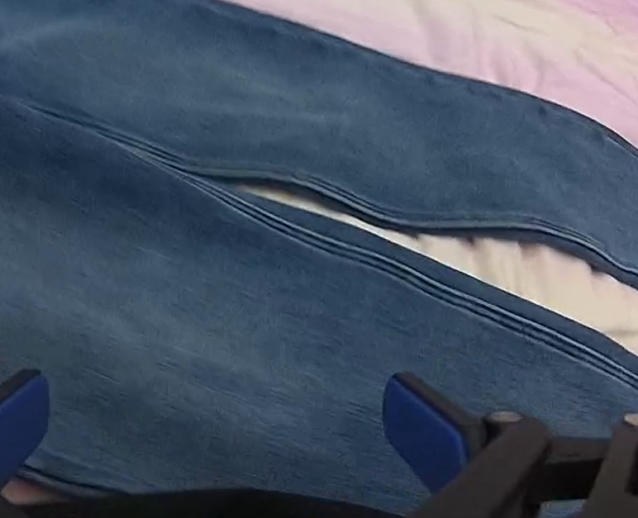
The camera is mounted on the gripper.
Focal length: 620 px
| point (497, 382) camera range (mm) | 334 |
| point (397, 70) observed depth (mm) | 538 |
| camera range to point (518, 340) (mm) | 356 |
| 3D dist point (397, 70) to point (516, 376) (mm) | 308 |
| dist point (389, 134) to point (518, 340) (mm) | 197 |
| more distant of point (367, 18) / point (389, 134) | point (367, 18) |
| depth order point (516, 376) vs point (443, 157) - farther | point (443, 157) |
